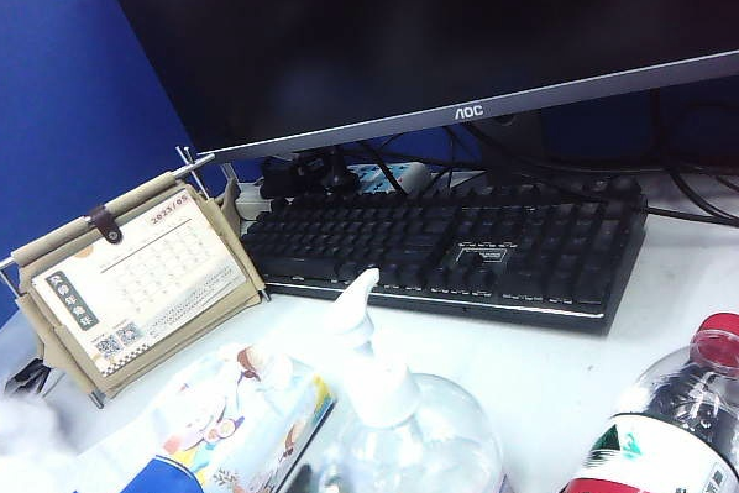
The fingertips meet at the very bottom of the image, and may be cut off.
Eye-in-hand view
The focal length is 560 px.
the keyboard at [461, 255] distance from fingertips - 394 millimeters.
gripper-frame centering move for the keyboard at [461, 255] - Right by 79 millimeters, then down by 170 millimeters.
